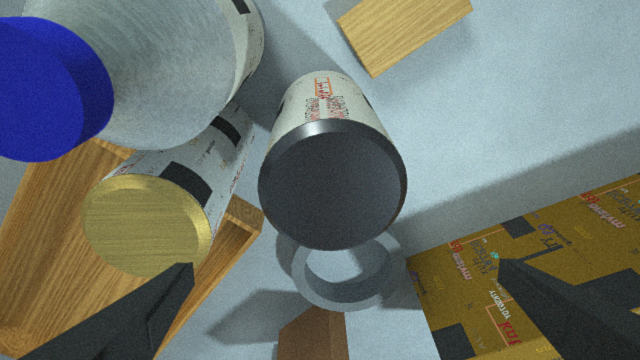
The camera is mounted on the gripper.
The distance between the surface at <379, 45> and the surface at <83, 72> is 7.2 inches.
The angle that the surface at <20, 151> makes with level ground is 0°.
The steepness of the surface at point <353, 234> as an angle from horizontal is 0°.
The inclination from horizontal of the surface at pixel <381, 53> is 0°.
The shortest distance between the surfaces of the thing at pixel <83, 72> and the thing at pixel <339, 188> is 1.0 inches.
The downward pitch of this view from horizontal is 63°.
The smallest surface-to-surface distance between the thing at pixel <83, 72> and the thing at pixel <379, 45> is 1.8 inches.
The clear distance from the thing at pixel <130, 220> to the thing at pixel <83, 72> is 0.3 inches.
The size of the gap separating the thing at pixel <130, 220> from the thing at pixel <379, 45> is 3.4 inches.
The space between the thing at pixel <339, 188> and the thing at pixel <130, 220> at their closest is 0.8 inches.
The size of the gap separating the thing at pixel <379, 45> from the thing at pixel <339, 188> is 0.4 inches.
